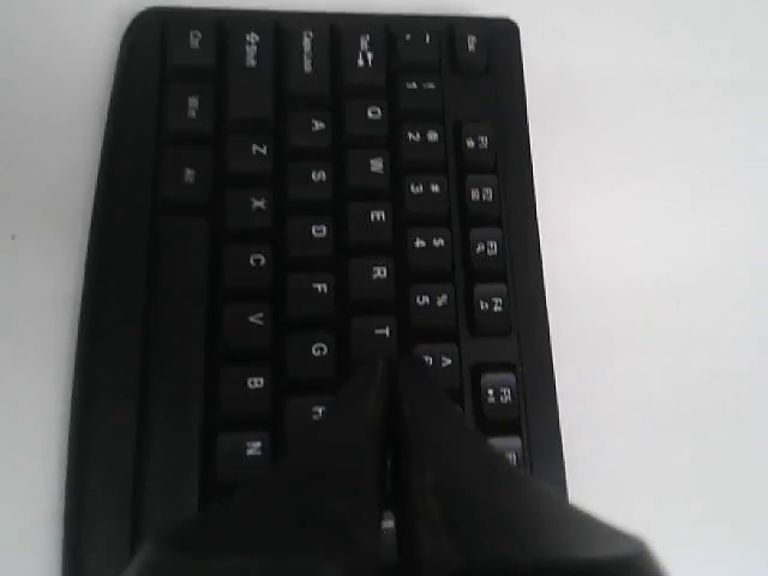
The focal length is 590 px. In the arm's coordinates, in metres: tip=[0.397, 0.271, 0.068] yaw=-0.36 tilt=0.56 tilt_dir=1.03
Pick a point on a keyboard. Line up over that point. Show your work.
Keyboard: pixel (316, 204)
Going straight down, the gripper lands at: (362, 413)
Gap right in the image: about -0.016 m
Gap up in the image: about 0.066 m
Image right, in the arm's axes = (cos(yaw), sin(yaw)) = (cos(-0.36), sin(-0.36)) = (0.936, -0.352)
Image up, in the arm's axes = (-sin(yaw), cos(yaw)) = (0.352, 0.936)
Move = gap right * image right + gap up * image up = -0.016 * (0.936, -0.352) + 0.066 * (0.352, 0.936) = (0.008, 0.067) m
Target = tip + move = (0.397, 0.271) + (0.008, 0.067) = (0.405, 0.338) m
Length of the move = sqrt(0.008^2 + 0.067^2) = 0.067 m
Lined up before moving (within 0.02 m)? 0.067 >= 0.02, so no
